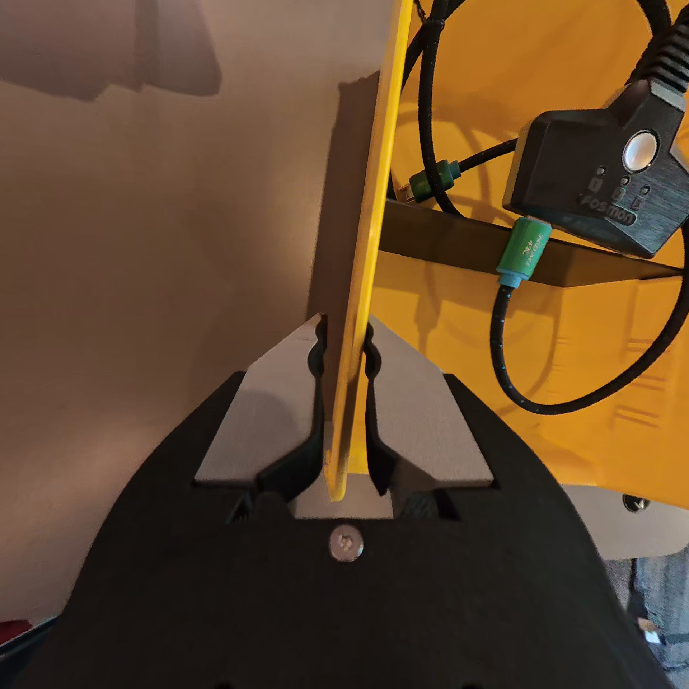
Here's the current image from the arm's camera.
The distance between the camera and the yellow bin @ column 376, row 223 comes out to 11.2 cm.
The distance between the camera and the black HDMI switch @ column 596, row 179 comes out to 11.7 cm.
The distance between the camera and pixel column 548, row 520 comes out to 5.7 cm.
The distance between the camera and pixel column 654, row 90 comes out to 10.5 cm.
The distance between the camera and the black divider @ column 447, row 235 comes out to 17.3 cm.
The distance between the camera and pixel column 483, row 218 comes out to 22.9 cm.
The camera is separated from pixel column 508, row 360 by 24.0 cm.
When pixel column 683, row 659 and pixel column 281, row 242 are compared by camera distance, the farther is pixel column 683, row 659.
